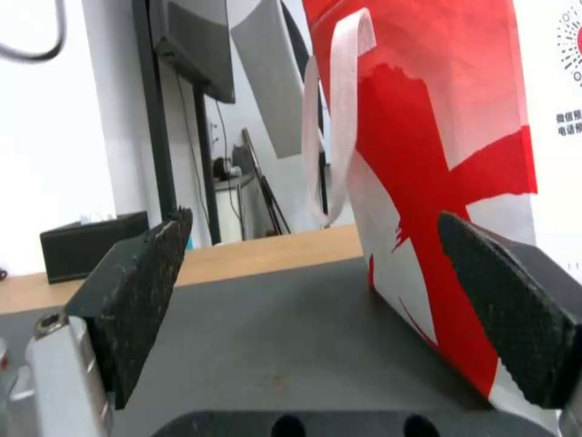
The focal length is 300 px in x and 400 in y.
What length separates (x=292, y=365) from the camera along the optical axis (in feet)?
1.058

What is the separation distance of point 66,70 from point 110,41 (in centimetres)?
14.3

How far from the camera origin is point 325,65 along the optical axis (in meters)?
0.277

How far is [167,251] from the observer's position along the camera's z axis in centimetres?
10.9

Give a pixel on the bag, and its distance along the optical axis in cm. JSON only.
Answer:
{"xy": [448, 139], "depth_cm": 20.9}

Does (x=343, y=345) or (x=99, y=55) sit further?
(x=99, y=55)

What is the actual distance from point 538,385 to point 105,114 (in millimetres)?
974

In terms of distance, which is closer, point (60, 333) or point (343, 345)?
point (60, 333)

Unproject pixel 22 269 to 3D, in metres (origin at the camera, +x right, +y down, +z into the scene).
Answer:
(-0.765, 0.112, 0.830)

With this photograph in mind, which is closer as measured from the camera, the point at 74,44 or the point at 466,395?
the point at 466,395

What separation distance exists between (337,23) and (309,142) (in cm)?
10.4

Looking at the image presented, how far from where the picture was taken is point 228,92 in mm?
1460

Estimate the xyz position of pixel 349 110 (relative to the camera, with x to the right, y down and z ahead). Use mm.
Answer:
(47, -66, 243)

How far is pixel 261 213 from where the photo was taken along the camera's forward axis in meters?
2.986

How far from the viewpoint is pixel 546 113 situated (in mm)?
184

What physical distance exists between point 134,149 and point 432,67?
949 millimetres

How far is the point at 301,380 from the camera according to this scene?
300 mm

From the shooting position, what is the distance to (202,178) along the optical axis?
1451 mm
